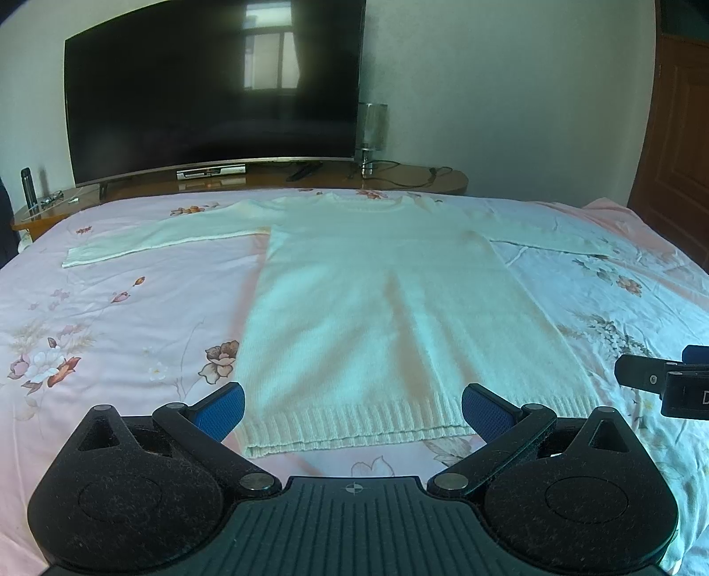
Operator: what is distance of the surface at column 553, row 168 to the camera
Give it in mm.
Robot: roughly 1351 mm
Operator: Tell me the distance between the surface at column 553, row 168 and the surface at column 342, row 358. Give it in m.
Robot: roughly 1.634 m
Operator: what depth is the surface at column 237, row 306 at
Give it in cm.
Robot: roughly 35.0 cm
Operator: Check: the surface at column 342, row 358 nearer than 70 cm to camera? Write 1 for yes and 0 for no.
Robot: 1
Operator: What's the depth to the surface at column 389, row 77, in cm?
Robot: roughly 109.5 cm
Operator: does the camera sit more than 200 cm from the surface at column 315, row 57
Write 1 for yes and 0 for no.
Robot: 0
